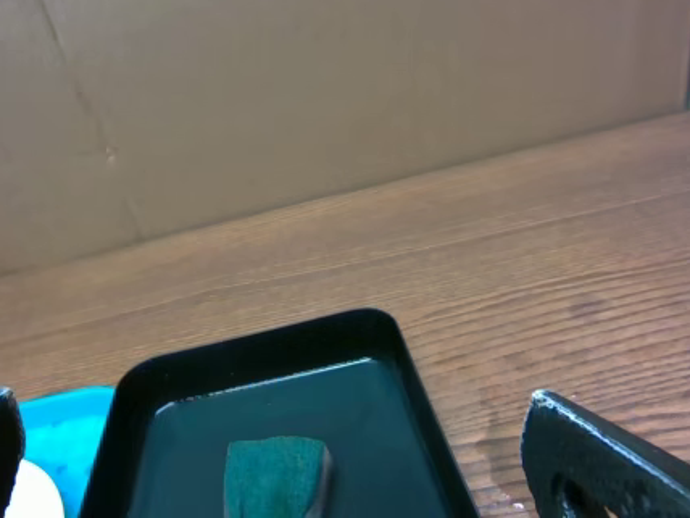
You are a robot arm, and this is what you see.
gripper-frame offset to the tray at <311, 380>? right by 0.027 m; down by 0.171 m; forward by 0.207 m
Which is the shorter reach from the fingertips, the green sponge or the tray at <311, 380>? green sponge
